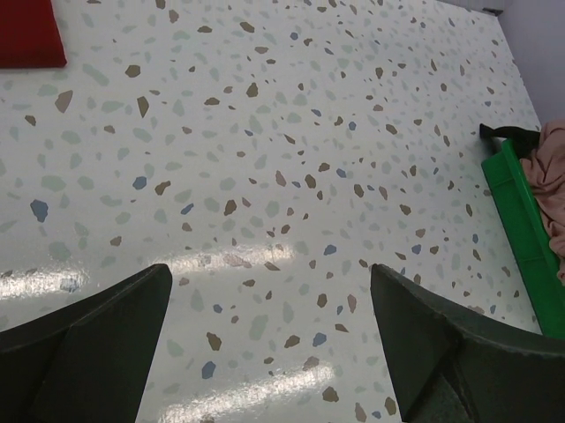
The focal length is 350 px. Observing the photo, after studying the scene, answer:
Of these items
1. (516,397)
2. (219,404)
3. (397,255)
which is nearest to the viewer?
(516,397)

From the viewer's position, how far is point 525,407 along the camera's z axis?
0.188 ft

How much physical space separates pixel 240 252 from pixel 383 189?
224 mm

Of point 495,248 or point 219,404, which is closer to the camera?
point 219,404

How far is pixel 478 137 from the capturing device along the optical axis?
1.964ft

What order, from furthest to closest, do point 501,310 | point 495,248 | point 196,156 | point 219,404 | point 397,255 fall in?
point 495,248 → point 501,310 → point 397,255 → point 196,156 → point 219,404

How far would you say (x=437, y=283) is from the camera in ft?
1.519

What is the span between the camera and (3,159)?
308 millimetres

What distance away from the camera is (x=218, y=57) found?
0.434 m

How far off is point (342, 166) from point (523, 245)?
31.7cm

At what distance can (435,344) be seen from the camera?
86mm

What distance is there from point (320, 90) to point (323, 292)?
280mm

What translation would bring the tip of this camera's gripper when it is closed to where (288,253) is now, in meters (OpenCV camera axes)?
(0.008, 0.020, 0.242)

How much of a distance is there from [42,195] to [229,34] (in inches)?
11.82

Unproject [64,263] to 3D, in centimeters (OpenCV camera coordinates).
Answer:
(-19.8, 4.3, 30.3)

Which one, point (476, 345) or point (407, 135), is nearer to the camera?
point (476, 345)

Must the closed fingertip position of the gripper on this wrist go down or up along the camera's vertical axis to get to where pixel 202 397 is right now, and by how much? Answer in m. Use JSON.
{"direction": "down", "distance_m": 0.144}

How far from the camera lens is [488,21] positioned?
74.1 cm

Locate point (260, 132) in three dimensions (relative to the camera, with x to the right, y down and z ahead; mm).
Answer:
(-34, -101, 425)

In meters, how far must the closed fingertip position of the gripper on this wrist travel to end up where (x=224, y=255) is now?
0.222

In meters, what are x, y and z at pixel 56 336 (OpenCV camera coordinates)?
(-0.051, 0.027, 0.075)

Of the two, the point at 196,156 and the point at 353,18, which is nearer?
the point at 196,156

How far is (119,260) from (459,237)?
451mm

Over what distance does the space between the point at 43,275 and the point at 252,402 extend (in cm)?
22.1

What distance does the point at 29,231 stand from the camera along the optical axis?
0.982 ft

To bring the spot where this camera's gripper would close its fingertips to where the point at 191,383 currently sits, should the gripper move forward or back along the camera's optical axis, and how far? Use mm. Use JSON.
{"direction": "forward", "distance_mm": 164}

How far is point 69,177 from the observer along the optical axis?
0.325 m
